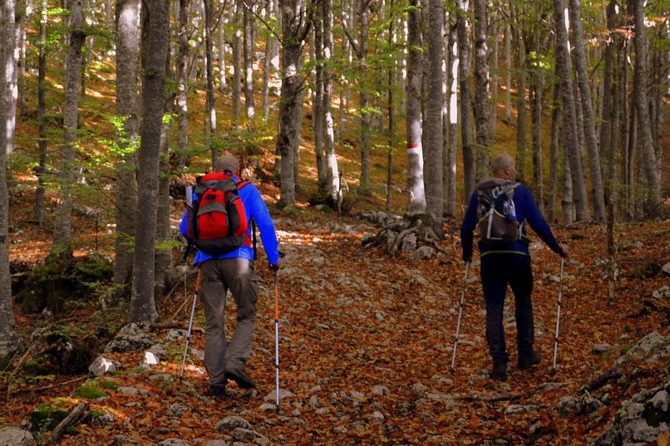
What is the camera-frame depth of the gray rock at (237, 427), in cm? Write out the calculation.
Edges: (217, 422), (254, 438)
Physical span across the view ≈ 31.7 cm
Apparent span = √((254 − 217)² + (438 − 422)²) = 40 px
Focal length ≈ 620 px
Depth = focal length × physical span / apparent span = 620 × 31.7 / 40 = 491.4 cm
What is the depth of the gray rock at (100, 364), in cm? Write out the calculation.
Edges: (89, 367), (116, 367)
Physical span across the view ≈ 27.7 cm
Apparent span = 116 − 89 = 27 px
Depth = focal length × physical span / apparent span = 620 × 27.7 / 27 = 636.1 cm
